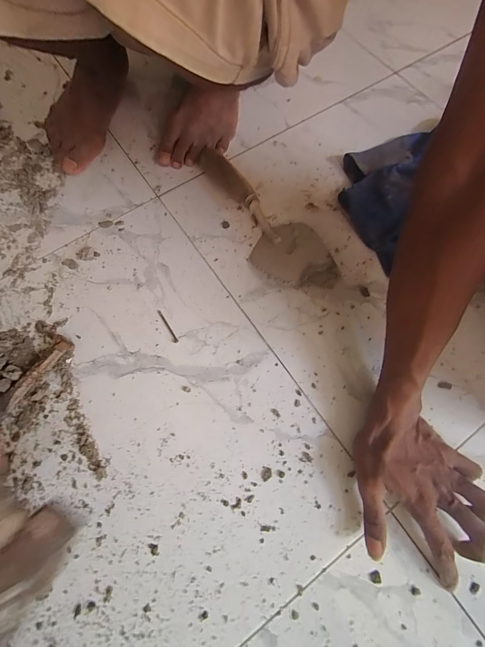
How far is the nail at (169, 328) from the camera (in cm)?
35.8
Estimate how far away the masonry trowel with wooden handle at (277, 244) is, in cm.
38.6
